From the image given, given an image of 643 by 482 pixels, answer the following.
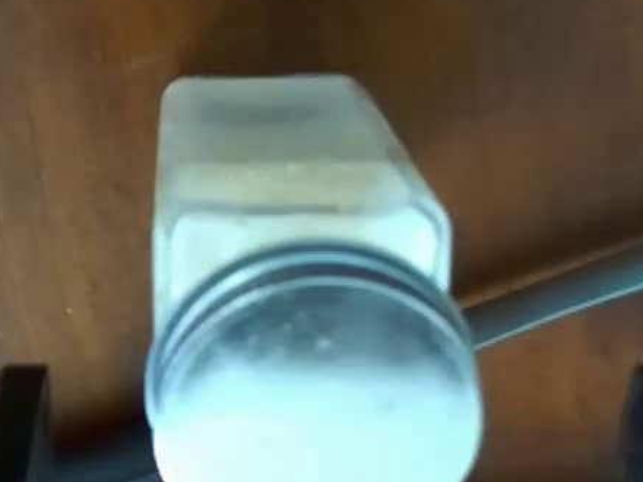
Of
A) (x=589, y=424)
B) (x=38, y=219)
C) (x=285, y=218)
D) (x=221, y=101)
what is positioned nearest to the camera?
(x=285, y=218)

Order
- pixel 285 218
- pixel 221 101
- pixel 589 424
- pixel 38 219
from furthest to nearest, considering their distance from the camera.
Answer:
pixel 589 424, pixel 38 219, pixel 221 101, pixel 285 218

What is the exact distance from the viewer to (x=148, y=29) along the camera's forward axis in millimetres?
218

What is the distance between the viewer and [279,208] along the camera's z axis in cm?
15.0

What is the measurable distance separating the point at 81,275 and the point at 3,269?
1.8 cm

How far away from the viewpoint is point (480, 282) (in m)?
0.251

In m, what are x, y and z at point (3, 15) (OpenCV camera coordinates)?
(-0.065, -0.046, 0.213)

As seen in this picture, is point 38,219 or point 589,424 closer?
point 38,219

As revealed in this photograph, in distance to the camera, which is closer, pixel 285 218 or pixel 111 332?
pixel 285 218

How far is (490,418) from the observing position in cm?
26.7

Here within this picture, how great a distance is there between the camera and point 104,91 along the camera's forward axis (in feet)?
0.729

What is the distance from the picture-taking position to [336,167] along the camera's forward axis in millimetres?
163

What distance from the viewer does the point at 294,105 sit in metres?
0.200

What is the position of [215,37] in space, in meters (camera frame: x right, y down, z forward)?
(-0.022, -0.042, 0.221)

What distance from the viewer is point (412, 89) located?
231 mm

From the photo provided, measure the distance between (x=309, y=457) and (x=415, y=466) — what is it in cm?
1.4

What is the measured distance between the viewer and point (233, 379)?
0.437 feet

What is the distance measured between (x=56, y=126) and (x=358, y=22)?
0.217 ft

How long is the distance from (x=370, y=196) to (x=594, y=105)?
0.099 meters

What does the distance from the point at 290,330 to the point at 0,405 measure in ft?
0.127

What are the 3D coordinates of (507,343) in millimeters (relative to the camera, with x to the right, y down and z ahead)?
(42, 24, 259)
